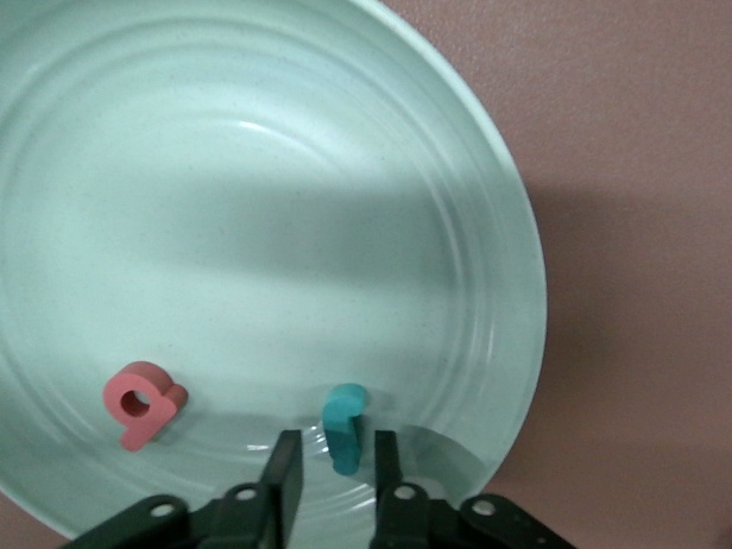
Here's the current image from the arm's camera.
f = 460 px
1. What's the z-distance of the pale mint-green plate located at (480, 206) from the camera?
4.9 inches.
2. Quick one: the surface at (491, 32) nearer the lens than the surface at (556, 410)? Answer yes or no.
Yes.
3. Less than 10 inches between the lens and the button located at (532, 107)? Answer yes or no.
The camera can't see the button from here.
